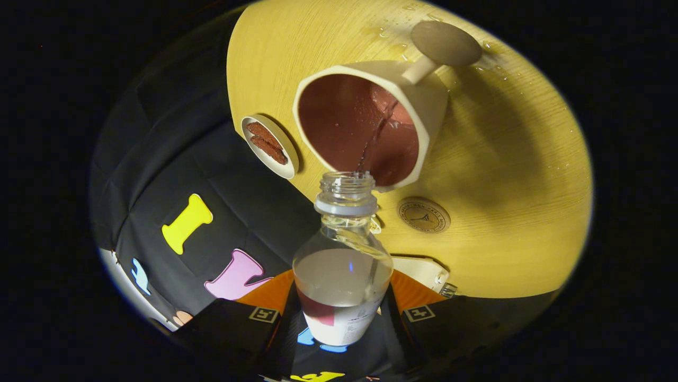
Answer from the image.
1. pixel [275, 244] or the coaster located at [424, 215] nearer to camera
That's the coaster located at [424, 215].
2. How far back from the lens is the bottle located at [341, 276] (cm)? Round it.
Looks like 9 cm.
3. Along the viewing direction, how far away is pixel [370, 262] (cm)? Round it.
About 9 cm.
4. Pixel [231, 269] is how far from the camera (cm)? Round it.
Roughly 50 cm from the viewpoint.
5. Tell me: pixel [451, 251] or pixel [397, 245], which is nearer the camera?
Looks like pixel [451, 251].
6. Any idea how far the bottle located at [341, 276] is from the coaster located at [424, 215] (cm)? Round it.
Somewhere around 25 cm.
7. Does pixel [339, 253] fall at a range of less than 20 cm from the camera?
Yes
